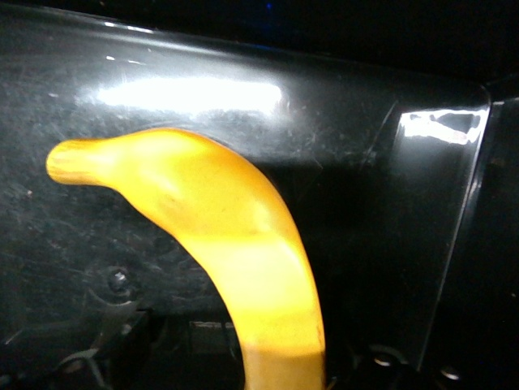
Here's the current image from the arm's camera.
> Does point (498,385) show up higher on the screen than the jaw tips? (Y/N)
N.
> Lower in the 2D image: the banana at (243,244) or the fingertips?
The fingertips.
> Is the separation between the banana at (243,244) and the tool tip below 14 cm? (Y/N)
Y.
